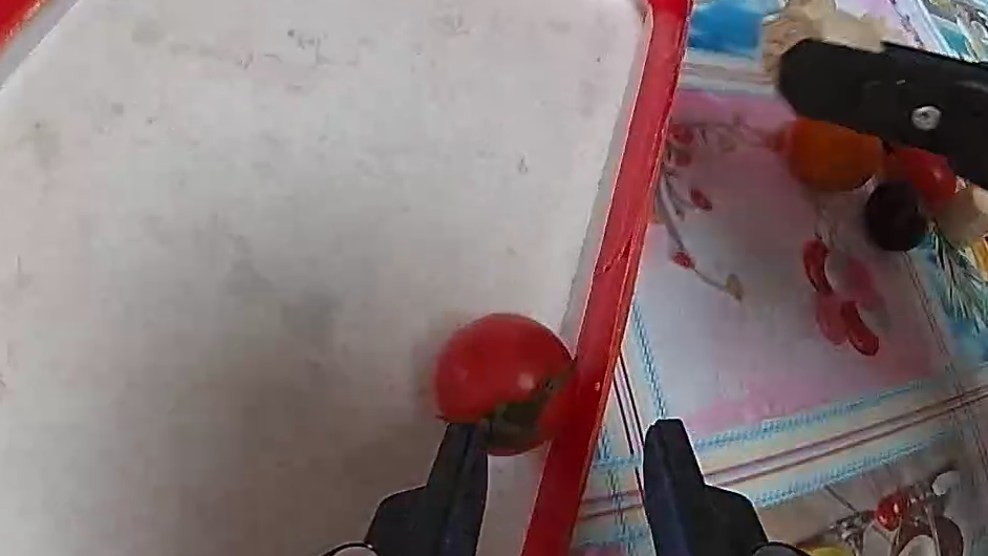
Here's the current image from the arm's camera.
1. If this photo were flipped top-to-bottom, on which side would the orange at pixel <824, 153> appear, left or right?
Right
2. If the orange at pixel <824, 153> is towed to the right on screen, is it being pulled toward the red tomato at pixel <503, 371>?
No
